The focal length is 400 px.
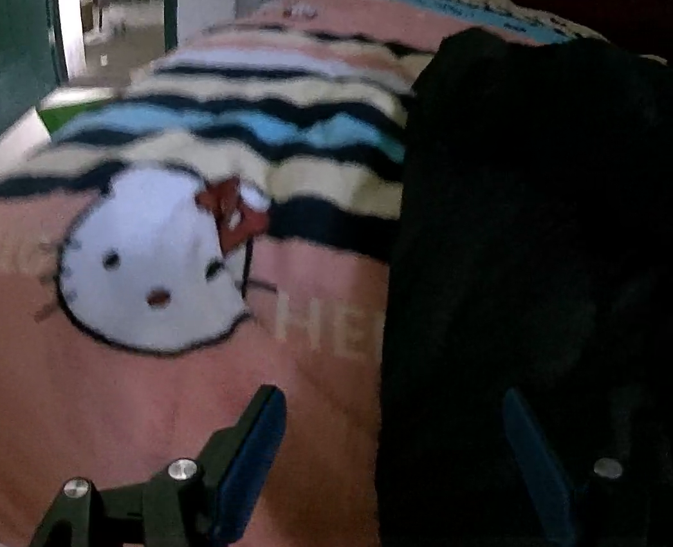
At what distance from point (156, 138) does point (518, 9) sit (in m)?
1.480

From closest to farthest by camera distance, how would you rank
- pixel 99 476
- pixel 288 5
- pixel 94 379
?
pixel 99 476 → pixel 94 379 → pixel 288 5

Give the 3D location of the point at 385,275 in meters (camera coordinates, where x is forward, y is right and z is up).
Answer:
(0.208, 0.026, -0.001)

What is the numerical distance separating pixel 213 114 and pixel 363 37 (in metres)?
0.303

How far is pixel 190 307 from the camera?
7.60 inches

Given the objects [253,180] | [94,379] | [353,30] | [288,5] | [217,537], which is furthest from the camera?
[288,5]

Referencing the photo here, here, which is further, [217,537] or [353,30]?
[353,30]

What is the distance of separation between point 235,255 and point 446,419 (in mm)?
141

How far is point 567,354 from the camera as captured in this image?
140mm

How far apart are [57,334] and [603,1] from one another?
6.441 feet

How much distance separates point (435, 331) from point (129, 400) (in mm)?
145

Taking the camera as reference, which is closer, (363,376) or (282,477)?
(282,477)

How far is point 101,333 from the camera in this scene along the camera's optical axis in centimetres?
17.5

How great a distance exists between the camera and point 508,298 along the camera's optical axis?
0.548 ft

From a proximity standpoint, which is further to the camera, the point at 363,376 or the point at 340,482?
the point at 363,376

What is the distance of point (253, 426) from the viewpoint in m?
0.099

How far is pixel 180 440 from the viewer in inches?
6.00

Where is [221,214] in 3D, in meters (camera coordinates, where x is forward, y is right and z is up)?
(0.235, -0.072, 0.036)

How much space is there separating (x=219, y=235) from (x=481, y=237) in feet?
0.483

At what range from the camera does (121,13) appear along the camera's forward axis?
1.886 metres

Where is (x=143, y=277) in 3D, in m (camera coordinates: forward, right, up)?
(0.197, -0.106, -0.002)

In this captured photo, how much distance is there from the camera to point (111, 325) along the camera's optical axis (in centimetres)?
17.8

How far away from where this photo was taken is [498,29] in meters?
0.882
